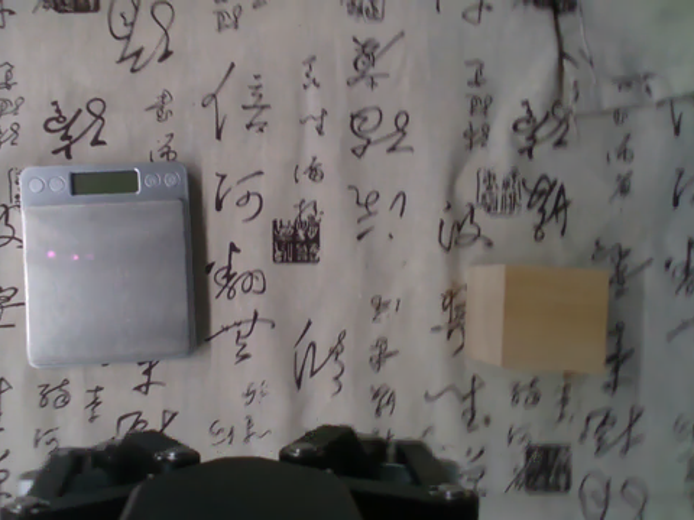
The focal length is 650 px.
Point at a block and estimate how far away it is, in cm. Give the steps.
Location: (537, 318)
Edges: (533, 371), (538, 267)
Span in the image = √((538 − 533)² + (371 − 267)²) = 104 px
True span ≈ 5.9 cm
Depth = focal length × true span / span in the image = 650 × 5.9 / 104 = 36.9 cm
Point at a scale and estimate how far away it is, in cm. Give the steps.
Location: (106, 267)
Edges: (104, 165), (112, 361)
Span in the image = √((112 − 104)² + (361 − 165)²) = 196 px
True span ≈ 12.3 cm
Depth = focal length × true span / span in the image = 650 × 12.3 / 196 = 40.8 cm
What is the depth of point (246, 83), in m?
0.423
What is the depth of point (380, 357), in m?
0.422
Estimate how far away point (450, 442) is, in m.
0.421
